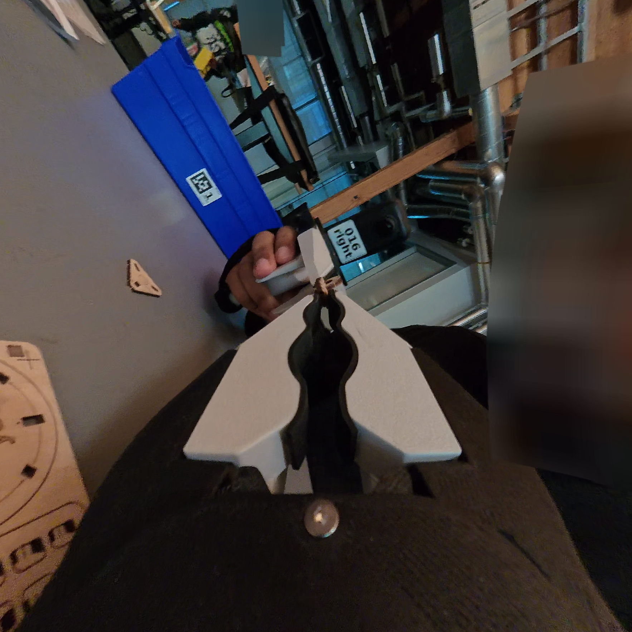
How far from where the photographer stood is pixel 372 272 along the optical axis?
4302 mm

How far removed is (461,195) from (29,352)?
3297 millimetres

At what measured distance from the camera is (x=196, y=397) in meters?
0.078

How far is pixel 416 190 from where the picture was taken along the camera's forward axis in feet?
12.952

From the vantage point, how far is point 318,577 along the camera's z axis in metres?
0.043

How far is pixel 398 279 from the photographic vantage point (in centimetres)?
391.8

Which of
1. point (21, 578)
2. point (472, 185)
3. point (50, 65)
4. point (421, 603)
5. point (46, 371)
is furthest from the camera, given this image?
point (472, 185)

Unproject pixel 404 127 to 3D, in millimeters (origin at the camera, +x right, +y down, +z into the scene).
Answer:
(1165, -2430, 3732)

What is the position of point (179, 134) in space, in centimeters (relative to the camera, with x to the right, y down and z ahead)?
(-17.3, -23.2, 38.1)

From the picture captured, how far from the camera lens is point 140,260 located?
217 mm

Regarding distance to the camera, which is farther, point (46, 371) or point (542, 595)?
point (46, 371)

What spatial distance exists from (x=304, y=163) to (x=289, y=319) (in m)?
1.686

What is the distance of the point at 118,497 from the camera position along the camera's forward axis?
57mm

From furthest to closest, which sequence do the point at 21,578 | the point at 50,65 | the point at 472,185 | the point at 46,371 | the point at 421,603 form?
the point at 472,185 > the point at 50,65 > the point at 46,371 > the point at 21,578 > the point at 421,603

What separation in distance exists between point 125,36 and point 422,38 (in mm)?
3896

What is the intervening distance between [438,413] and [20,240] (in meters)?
0.181

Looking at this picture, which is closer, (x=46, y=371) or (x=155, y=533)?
(x=155, y=533)

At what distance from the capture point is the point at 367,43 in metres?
3.644

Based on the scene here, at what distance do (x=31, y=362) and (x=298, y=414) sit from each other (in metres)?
0.102

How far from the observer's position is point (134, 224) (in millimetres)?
237

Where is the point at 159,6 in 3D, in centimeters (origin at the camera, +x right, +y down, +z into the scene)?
(-170.7, -338.4, 330.4)

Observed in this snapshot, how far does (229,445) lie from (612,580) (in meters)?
0.315

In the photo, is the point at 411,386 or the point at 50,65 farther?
the point at 50,65
